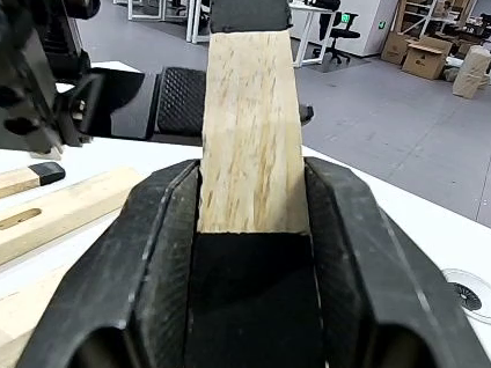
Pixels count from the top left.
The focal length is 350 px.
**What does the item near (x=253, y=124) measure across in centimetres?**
about 2.7 centimeters

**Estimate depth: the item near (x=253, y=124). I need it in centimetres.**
about 9.9 centimeters

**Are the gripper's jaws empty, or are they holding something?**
Holding something

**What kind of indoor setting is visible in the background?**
An office or workshop with a grey floor

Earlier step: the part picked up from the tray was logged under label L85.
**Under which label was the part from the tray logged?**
The part was logged under label L85.

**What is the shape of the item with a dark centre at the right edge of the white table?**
Round

